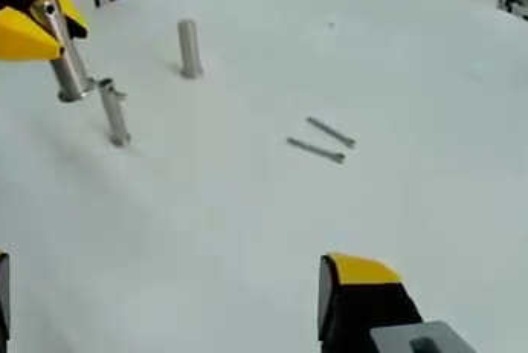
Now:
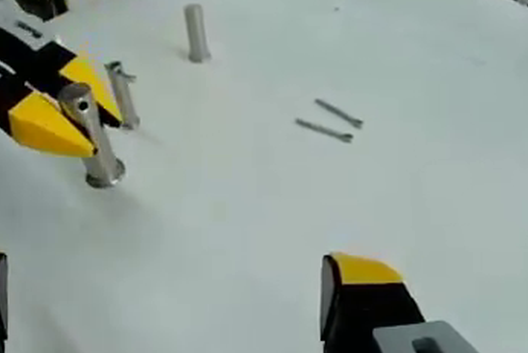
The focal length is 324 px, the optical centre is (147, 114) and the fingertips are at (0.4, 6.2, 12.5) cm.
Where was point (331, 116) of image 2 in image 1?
[324, 135]
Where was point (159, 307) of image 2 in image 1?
[152, 315]
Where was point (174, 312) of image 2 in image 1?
[167, 320]
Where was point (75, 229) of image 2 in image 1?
[68, 238]
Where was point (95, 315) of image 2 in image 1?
[88, 322]
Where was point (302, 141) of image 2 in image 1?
[295, 159]
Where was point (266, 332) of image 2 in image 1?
[259, 341]
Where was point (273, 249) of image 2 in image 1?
[265, 263]
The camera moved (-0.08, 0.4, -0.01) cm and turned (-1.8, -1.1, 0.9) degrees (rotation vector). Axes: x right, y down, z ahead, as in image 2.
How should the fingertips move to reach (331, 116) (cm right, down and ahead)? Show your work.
In image 1: (324, 135)
Lens distortion: too large to triangulate
Depth: about 25.0 cm
Right of the camera: about 16.1 cm
Down from the camera: about 0.2 cm
Offset = (right, down, depth) - fingertips = (16.1, 0.2, 25.0) - (0.4, 6.2, 12.5) = (15.7, -6.0, 12.5) cm
Between the fingers? no
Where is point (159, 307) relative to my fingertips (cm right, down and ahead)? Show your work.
In image 1: (152, 315)
Lens distortion: too large to triangulate
Depth: about 15.8 cm
Right of the camera: about 0.7 cm
Down from the camera: about 10.8 cm
Offset = (right, down, depth) - fingertips = (0.7, 10.8, 15.8) - (0.4, 6.2, 12.5) = (0.3, 4.6, 3.3) cm
Between the fingers? no
